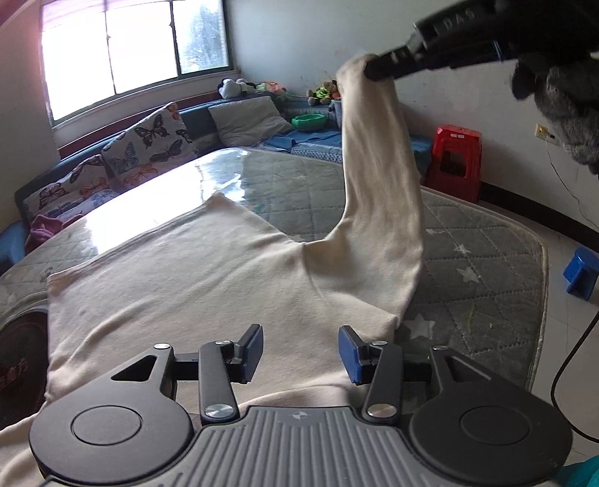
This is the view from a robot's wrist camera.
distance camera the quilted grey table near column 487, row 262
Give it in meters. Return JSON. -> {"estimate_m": 0.240}
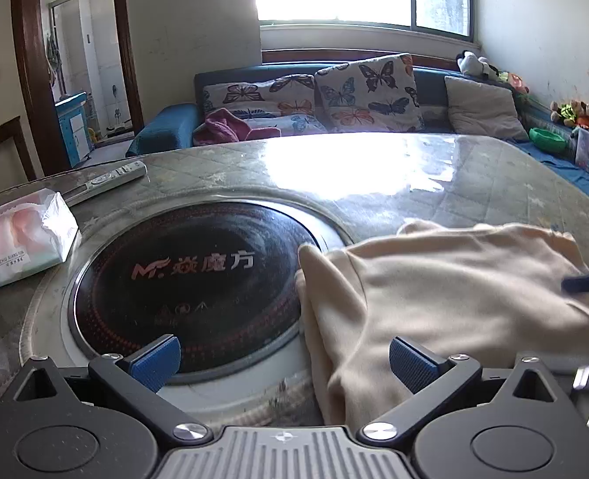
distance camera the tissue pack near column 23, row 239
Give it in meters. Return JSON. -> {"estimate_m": 0.241}
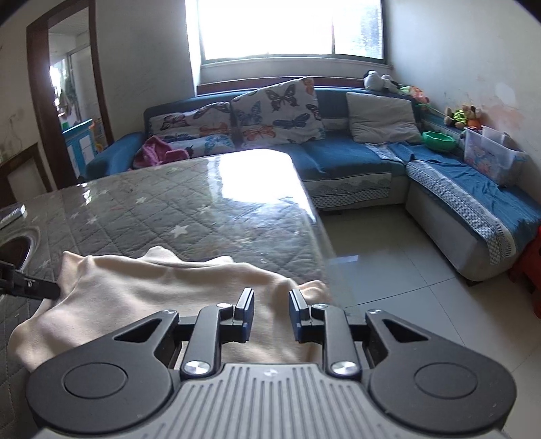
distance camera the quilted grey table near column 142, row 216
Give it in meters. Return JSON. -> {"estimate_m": 0.348}
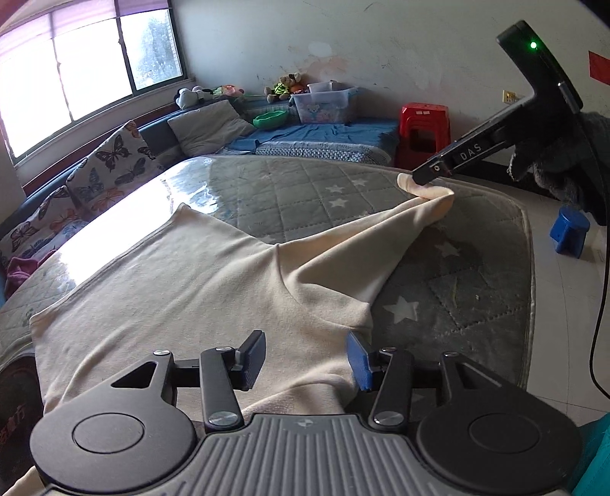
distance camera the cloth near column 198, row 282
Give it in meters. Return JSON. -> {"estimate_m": 0.246}
